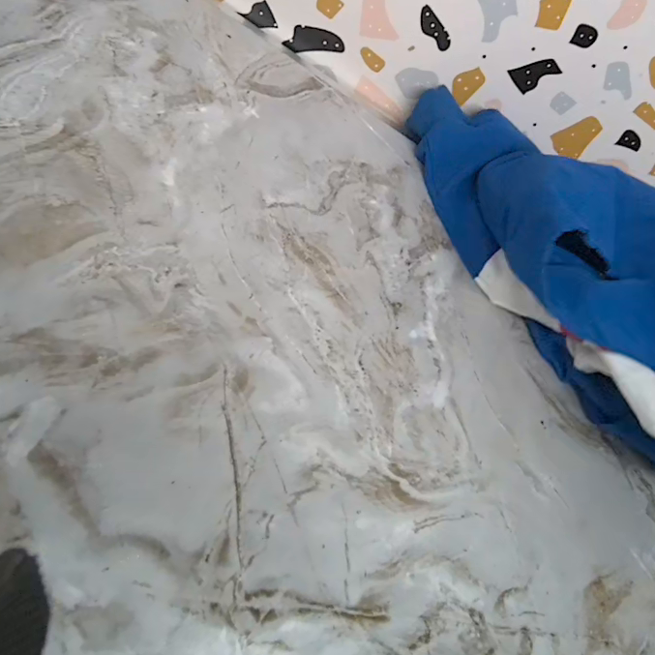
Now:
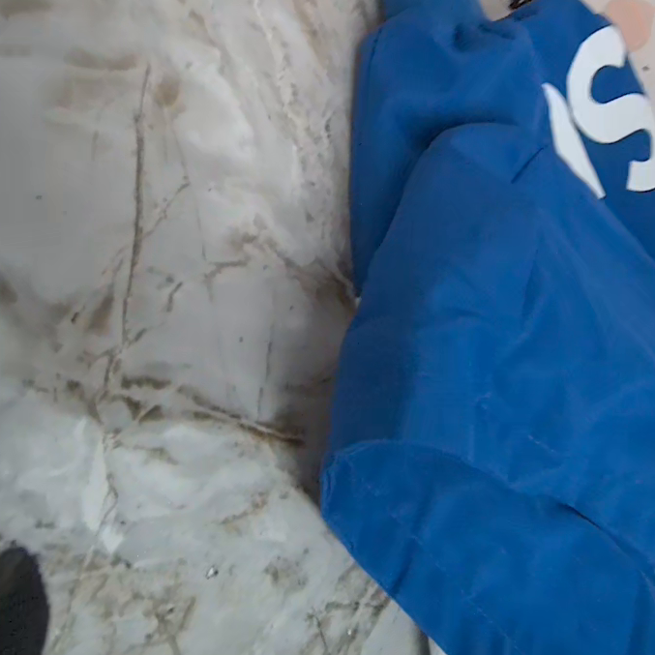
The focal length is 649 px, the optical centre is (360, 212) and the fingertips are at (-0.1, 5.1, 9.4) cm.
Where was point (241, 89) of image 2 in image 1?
[290, 359]
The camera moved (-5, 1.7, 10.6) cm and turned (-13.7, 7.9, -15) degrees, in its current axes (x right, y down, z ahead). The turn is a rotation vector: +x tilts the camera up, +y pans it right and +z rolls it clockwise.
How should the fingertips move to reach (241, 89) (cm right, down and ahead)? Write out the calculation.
Same point in image 1: (290, 359)
Lens distortion: small, but non-square pixels can throw off triangulation
Depth by eye ≈ 25.9 cm
Right of the camera ≈ -4.8 cm
Down from the camera ≈ -4.6 cm
From the fingertips = (right, down, depth) − fingertips = (-4.8, -4.6, 25.9) − (-0.1, 5.1, 9.4) = (-4.7, -9.7, 16.5) cm
Is that point where the fingertips would close? no
